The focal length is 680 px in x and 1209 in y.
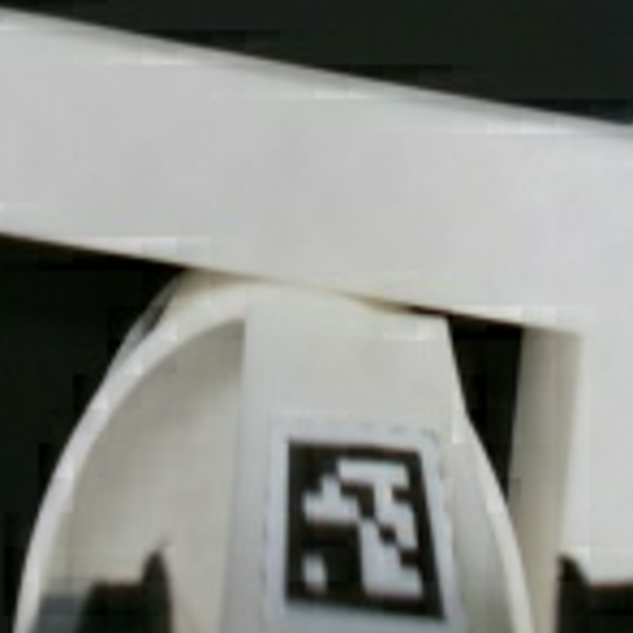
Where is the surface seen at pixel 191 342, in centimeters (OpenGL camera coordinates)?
(-2.6, -0.3, -14.1)

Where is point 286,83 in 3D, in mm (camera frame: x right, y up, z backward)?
(-5, 23, -117)

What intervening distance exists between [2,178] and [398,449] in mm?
73

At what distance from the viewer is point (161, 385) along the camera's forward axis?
0.143 metres

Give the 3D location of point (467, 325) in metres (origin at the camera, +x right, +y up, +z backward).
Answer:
(0.034, -0.001, -0.154)

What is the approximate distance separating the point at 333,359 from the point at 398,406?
12 millimetres

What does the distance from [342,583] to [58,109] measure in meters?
0.067

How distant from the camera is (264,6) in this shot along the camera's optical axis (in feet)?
0.472

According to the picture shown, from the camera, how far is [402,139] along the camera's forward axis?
0.119 meters

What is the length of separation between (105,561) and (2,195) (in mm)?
51

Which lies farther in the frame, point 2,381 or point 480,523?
point 2,381

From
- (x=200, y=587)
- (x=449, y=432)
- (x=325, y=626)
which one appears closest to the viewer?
(x=325, y=626)

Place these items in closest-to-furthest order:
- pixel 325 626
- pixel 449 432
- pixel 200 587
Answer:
pixel 325 626
pixel 449 432
pixel 200 587

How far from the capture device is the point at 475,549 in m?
0.096

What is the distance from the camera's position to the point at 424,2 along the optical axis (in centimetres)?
14.4

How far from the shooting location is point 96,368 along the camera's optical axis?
0.506 ft

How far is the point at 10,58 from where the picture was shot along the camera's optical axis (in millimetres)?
115

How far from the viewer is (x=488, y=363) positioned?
0.155 metres

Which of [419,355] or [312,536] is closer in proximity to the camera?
[312,536]

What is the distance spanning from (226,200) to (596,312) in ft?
0.223

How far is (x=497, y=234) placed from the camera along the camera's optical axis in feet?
0.398

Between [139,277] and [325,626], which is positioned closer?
[325,626]
